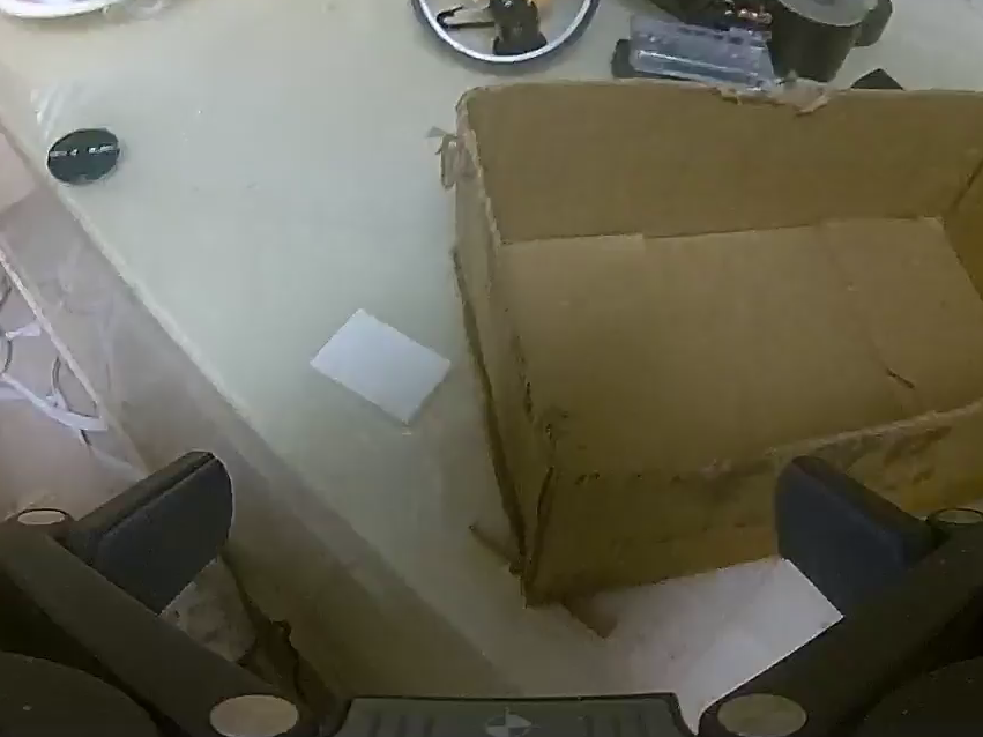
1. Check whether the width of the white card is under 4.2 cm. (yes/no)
Yes.
